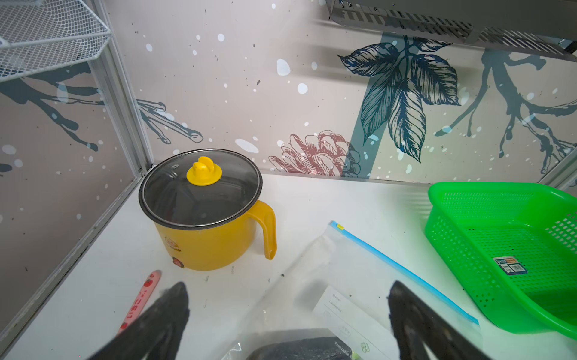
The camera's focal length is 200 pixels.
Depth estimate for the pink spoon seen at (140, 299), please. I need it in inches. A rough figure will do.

~11 in

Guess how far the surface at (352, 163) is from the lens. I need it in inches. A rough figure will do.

~23 in

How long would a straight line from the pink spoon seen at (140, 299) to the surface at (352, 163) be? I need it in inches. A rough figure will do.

~21 in

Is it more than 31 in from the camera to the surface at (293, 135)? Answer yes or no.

No

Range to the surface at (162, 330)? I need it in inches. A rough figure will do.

~3 in

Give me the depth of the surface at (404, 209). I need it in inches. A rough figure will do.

~20 in

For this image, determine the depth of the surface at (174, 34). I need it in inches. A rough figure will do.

~16 in

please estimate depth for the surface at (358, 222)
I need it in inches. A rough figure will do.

~18 in

